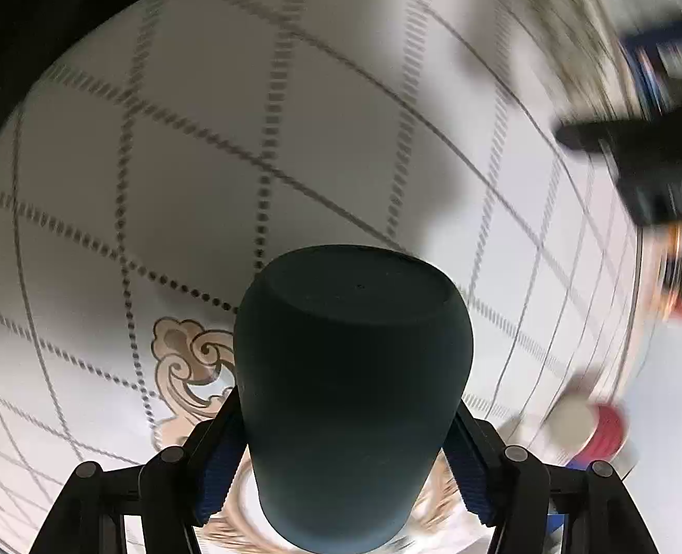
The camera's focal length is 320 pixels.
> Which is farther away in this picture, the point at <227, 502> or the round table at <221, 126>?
point at <227, 502>
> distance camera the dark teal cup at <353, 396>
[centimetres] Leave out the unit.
6.3
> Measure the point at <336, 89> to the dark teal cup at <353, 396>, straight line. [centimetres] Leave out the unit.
11.7
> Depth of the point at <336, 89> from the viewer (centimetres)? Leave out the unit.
11.8
